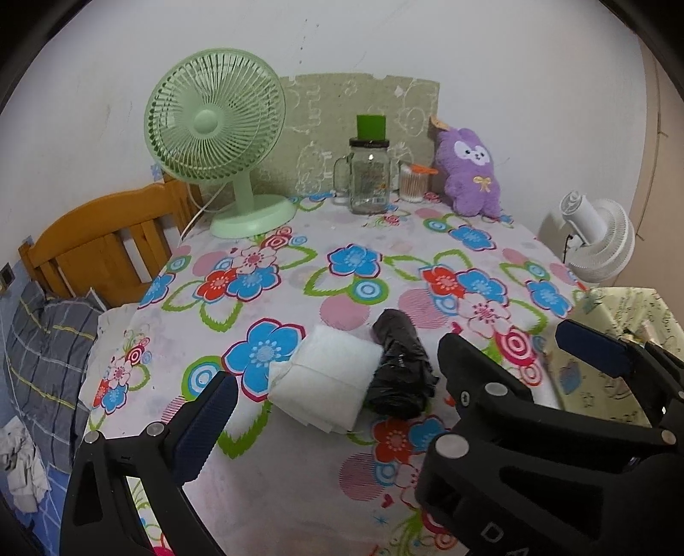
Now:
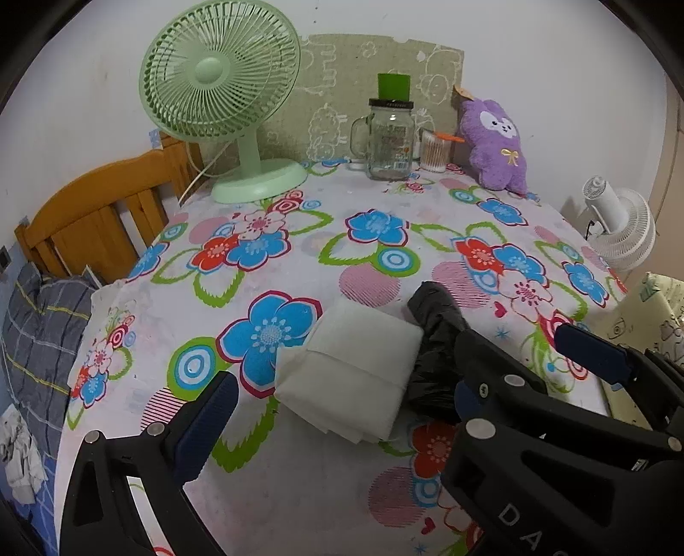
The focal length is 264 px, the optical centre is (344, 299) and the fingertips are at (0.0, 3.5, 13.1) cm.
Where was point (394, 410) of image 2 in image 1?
[358, 408]
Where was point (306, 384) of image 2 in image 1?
[291, 390]
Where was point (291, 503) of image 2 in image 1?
[280, 480]
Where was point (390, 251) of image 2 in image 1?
[364, 282]
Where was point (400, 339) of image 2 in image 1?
[365, 355]
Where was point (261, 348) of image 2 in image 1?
[257, 364]
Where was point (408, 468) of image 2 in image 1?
[370, 454]
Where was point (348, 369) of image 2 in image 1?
[323, 378]
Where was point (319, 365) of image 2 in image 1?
[301, 375]
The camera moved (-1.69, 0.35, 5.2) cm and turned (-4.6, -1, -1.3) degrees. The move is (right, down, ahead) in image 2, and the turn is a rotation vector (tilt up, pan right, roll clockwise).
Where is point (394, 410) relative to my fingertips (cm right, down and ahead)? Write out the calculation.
Match in image 1: (358, 408)
Lens distortion: too large to triangulate
Depth ≈ 13.2 cm
Right of the camera ≈ 2.7 cm
Down from the camera ≈ 6.0 cm
From the fingertips = (right, down, depth) - fingertips = (2.7, 6.0, 13.2) - (0.0, 3.5, 13.1) = (2.7, 2.5, 0.1) cm
Between the fingers? no
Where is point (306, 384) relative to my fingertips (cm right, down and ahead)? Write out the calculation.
Match in image 1: (291, 390)
Lens distortion: too large to triangulate
Depth ≈ 13.6 cm
Right of the camera ≈ -2.1 cm
Down from the camera ≈ 4.6 cm
From the fingertips = (right, down, depth) - fingertips = (-2.1, 4.6, 13.6) - (0.0, 3.5, 13.1) = (-2.1, 1.1, 0.5) cm
Between the fingers? maybe
